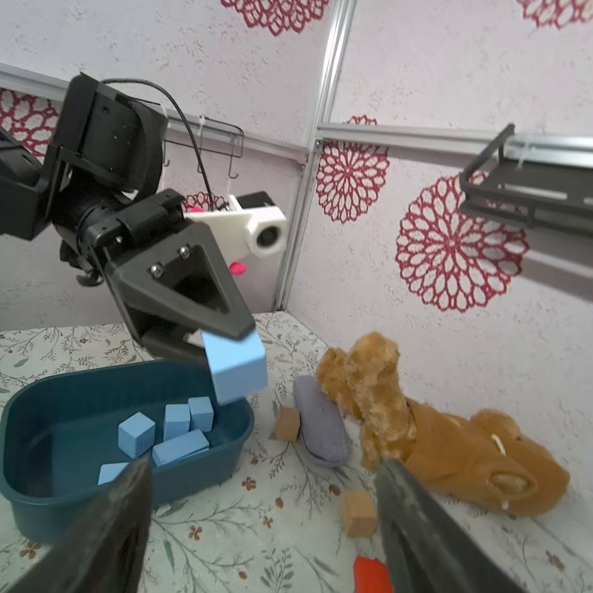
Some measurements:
In the frame, is the light blue building block located at (237, 359) left or right of the gripper jaws? Answer in JSON.
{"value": "left"}
Would reaching the teal tray located at (63, 416) require the gripper fingertips to move farther than 80 centimetres in a straight line? Answer in JSON.
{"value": false}
The light blue building block located at (237, 359) is fixed in place. Closer to the camera or farther from it: which way does the teal tray located at (63, 416) have to go to reach it? Answer in JSON.
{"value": "closer"}
